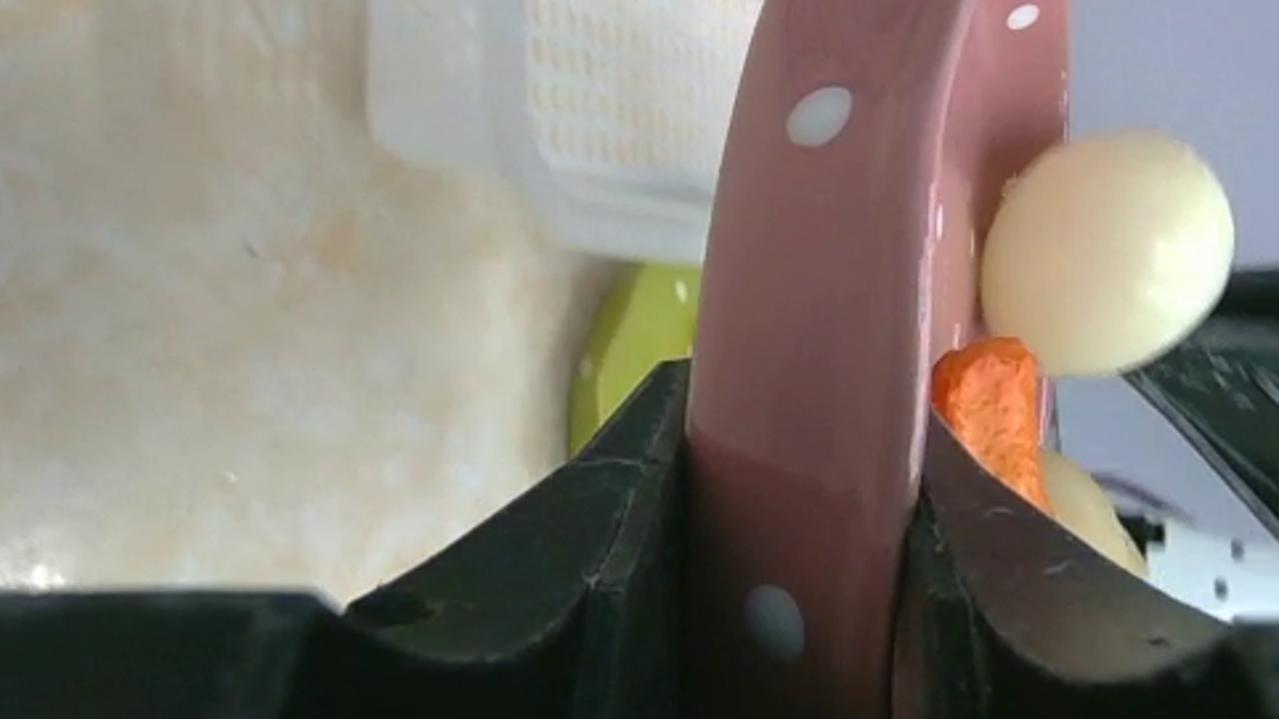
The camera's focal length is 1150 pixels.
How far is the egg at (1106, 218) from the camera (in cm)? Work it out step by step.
Real size: about 5.0 cm
Edges: (1106, 133), (1106, 372)
Apparent size = 372 - 133 = 239 px
Depth = focal length * real size / apparent size = 1150 * 5.0 / 239 = 24.1 cm
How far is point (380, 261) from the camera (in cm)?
37.8
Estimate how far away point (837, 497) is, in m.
0.10
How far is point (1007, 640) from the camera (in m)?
0.06
